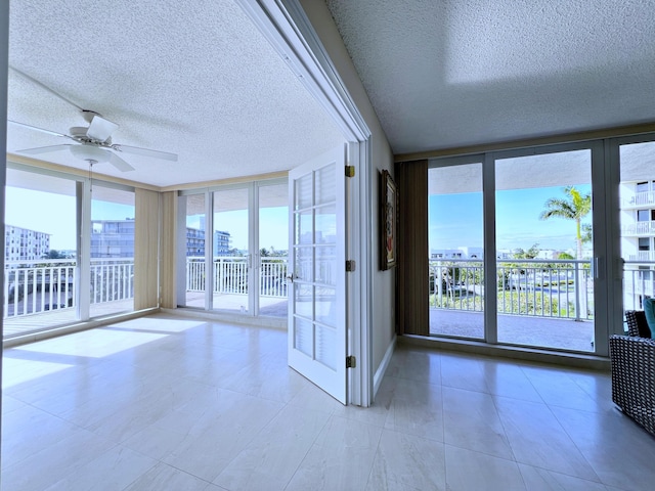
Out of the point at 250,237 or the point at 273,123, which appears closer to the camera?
the point at 273,123

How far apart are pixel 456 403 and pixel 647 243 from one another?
2619mm

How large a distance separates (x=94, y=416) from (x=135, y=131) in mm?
2448

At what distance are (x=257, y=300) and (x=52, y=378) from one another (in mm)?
2440

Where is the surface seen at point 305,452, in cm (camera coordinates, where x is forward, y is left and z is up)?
(181, 13, -124)

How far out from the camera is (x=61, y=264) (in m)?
4.41

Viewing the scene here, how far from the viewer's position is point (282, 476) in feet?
5.38

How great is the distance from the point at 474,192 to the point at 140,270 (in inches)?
212

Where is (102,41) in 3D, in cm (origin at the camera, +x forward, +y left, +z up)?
(172, 128, 116)

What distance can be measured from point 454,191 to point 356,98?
3171mm

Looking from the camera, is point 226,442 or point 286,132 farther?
point 286,132

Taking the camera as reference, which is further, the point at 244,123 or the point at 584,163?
the point at 584,163

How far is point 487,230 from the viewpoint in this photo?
11.2ft

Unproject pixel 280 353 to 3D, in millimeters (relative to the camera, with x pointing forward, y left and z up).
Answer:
(3371, 519, -1204)

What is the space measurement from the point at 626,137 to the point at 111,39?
14.1ft

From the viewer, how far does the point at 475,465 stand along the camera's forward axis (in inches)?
67.2

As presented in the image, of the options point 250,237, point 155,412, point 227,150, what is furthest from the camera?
point 250,237

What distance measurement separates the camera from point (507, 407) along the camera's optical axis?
2275mm

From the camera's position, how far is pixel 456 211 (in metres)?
4.42

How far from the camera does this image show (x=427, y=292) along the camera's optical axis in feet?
12.0

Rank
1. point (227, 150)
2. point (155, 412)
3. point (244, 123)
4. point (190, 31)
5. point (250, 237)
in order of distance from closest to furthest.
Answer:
1. point (190, 31)
2. point (155, 412)
3. point (244, 123)
4. point (227, 150)
5. point (250, 237)

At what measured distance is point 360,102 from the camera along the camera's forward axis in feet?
6.89

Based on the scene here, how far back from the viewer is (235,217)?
16.7 ft
